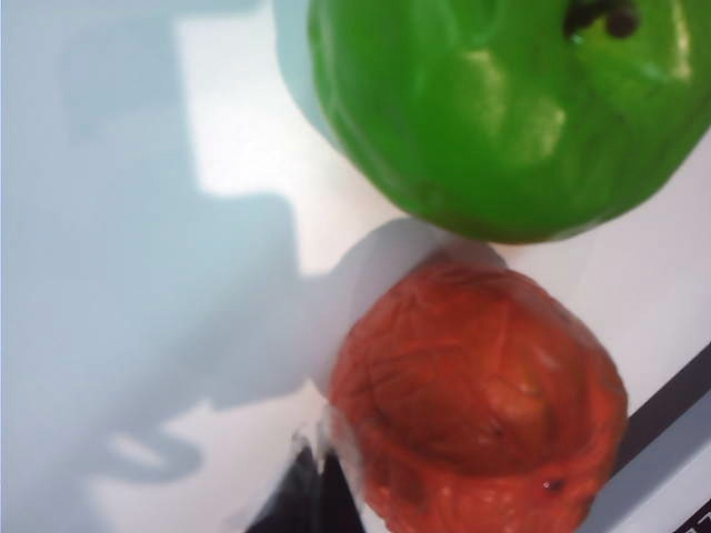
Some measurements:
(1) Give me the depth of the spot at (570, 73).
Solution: 7.4 cm
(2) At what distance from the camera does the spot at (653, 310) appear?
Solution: 19.6 cm
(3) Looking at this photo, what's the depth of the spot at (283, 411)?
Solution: 16.2 cm
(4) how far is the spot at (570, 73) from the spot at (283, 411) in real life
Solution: 12.8 cm
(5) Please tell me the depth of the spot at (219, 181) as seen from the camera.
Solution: 13.2 cm
